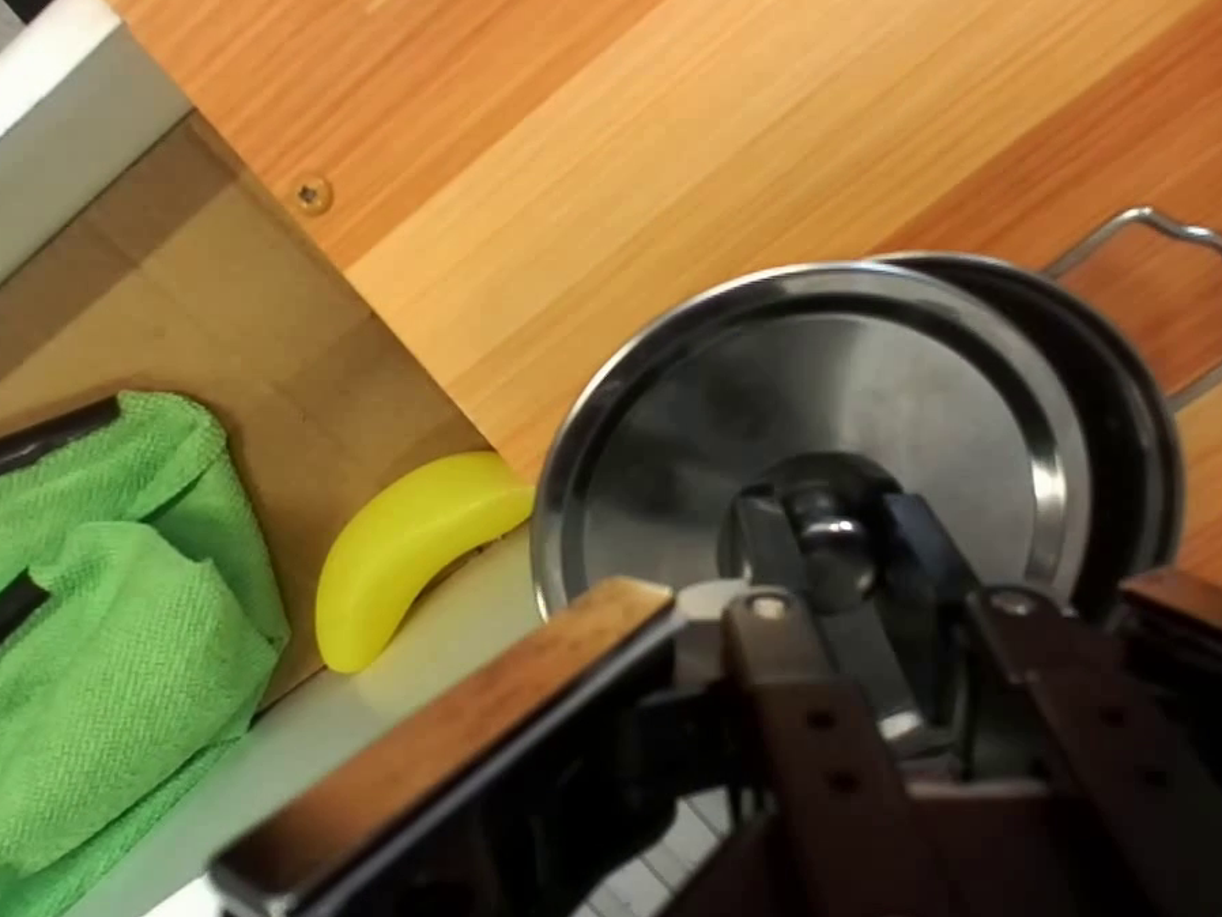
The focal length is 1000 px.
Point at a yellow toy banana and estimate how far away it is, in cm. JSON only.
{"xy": [404, 551], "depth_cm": 29.5}
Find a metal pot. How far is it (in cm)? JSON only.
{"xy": [1153, 444], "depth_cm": 16.9}
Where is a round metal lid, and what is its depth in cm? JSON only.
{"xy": [676, 444], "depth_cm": 17.7}
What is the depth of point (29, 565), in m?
0.29
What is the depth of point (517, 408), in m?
0.20
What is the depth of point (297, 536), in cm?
31.8
